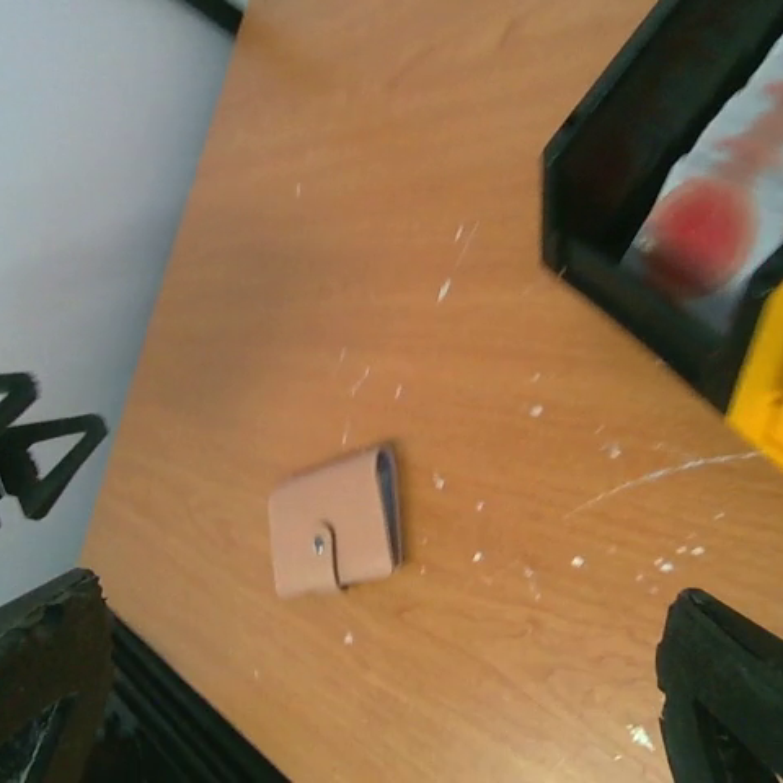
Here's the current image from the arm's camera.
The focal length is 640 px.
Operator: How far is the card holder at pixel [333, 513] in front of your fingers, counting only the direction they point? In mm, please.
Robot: 249 mm
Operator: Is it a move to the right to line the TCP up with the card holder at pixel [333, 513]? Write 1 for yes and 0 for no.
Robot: 0
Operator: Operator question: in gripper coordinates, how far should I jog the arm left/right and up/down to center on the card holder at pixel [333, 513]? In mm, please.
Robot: left by 35 mm; down by 182 mm
